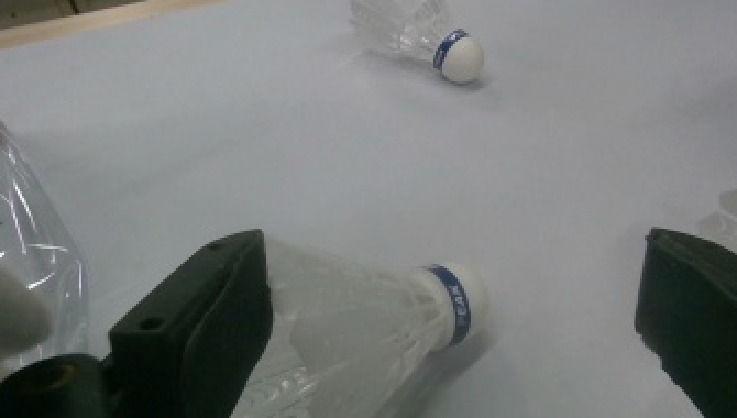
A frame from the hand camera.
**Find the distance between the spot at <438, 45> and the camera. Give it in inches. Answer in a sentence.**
The spot at <438, 45> appears at a camera distance of 10.6 in.

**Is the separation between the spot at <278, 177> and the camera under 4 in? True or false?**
false

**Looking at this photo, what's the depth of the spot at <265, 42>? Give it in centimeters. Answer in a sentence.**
Relative to the camera, the spot at <265, 42> sits at a depth of 32.8 cm.

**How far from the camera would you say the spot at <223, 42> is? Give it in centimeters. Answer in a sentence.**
From the lens, the spot at <223, 42> is about 32.8 cm away.

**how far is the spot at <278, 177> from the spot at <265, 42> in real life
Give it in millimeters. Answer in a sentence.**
The spot at <265, 42> and the spot at <278, 177> sit about 146 mm from each other.

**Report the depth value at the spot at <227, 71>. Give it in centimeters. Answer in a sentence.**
The spot at <227, 71> has a depth from the camera of 29.9 cm.

